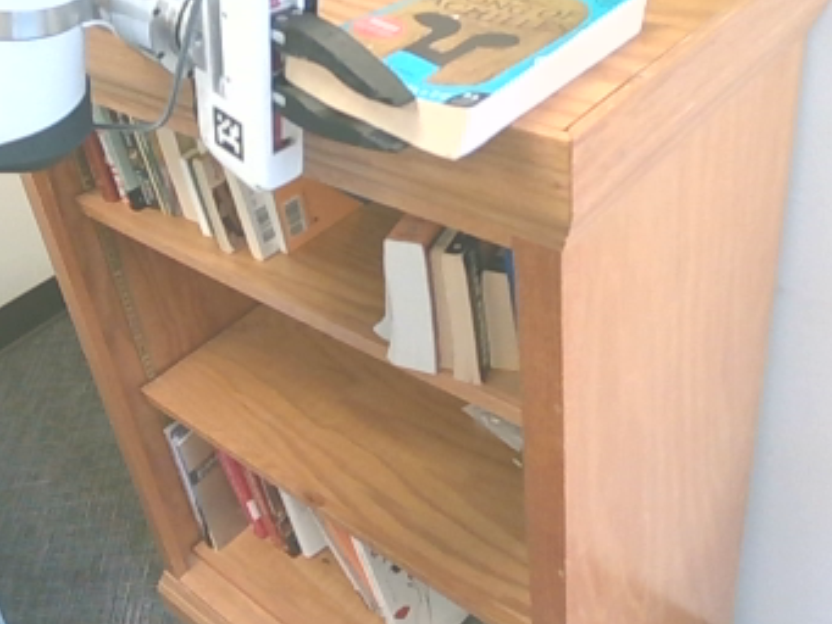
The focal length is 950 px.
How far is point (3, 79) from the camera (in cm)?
60.5
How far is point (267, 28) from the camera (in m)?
0.56
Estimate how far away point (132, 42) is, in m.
0.63
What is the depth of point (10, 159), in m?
0.64
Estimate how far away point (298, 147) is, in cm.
62.9
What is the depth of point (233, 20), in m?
0.57
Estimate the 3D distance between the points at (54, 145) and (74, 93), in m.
0.04
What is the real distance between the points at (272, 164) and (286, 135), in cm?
2.3
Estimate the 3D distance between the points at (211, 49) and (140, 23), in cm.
4.7
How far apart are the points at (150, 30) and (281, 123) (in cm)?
10.1
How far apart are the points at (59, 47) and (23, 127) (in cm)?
5.9
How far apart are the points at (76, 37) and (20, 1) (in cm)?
5.1
